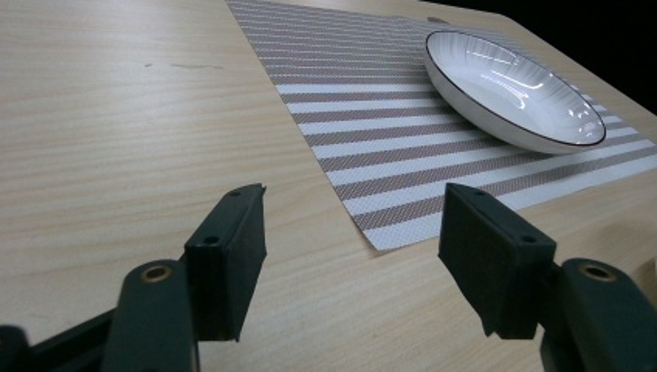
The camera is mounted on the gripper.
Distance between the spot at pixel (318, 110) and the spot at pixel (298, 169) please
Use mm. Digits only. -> 65
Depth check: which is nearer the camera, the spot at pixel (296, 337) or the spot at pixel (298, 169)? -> spot at pixel (296, 337)
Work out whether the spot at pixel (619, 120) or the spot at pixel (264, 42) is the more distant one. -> spot at pixel (619, 120)
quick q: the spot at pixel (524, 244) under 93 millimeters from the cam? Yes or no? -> yes
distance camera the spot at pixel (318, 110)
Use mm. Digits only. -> 247
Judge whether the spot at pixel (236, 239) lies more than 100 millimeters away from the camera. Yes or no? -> no
